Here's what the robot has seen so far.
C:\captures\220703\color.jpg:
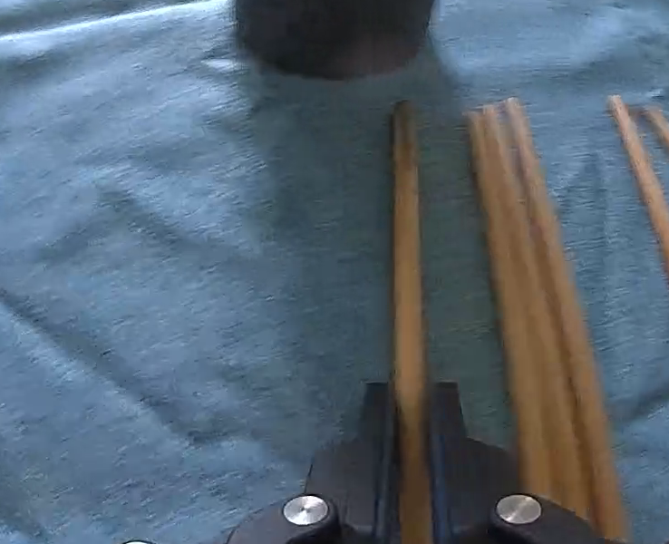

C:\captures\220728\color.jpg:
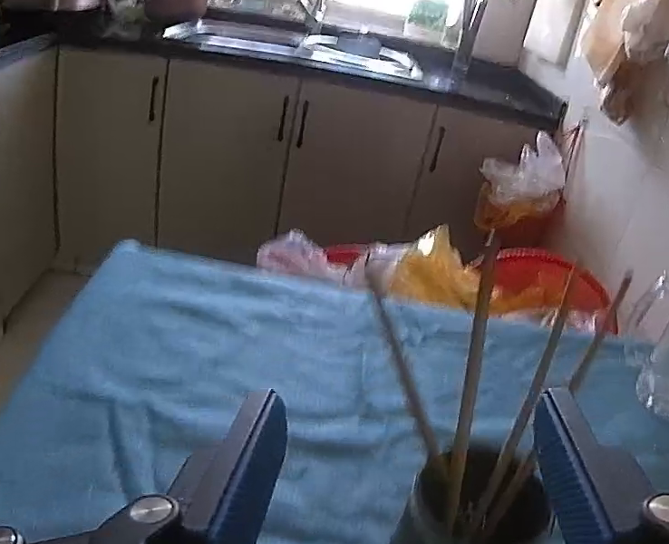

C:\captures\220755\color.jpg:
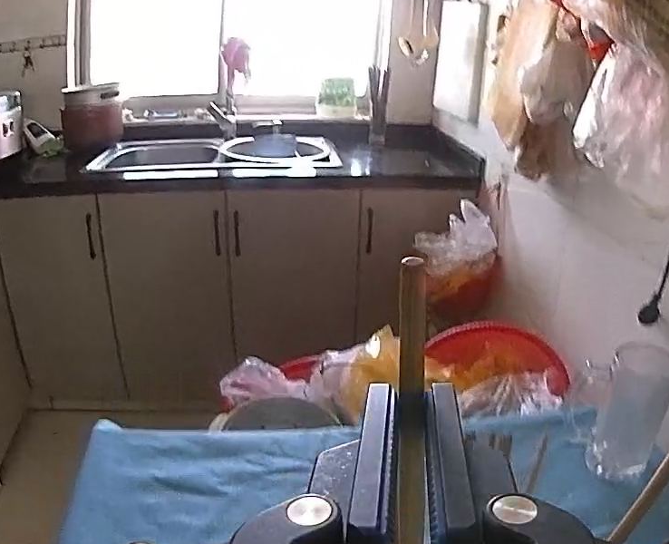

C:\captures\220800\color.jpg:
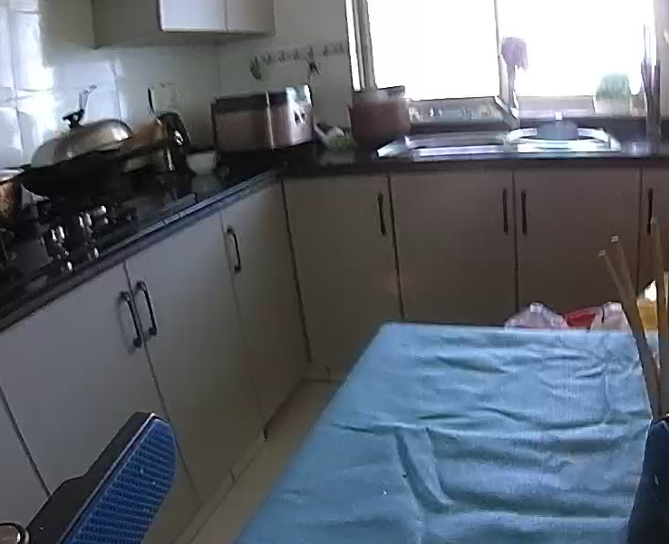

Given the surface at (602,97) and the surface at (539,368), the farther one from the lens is the surface at (602,97).
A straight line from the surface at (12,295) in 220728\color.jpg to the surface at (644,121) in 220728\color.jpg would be one hundred sixty-seven centimetres long.
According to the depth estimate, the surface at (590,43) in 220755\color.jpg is seventy-four centimetres from the camera.
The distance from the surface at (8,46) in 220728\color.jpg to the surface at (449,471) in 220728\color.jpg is one hundred thirty-six centimetres.
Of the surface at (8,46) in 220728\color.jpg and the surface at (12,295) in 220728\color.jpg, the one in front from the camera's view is the surface at (8,46) in 220728\color.jpg.
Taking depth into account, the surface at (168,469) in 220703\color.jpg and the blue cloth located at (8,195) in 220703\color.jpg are ten centimetres apart.
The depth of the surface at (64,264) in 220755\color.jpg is one hundred forty-nine centimetres.
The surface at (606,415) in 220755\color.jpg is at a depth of fifty-seven centimetres.
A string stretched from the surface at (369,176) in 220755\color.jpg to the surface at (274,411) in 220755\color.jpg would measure seventy-five centimetres.
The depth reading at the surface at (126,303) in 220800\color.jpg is one hundred twelve centimetres.
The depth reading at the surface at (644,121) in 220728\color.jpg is ninety-six centimetres.
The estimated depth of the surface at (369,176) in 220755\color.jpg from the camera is one hundred forty-nine centimetres.
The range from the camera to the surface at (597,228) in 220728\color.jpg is one hundred eleven centimetres.
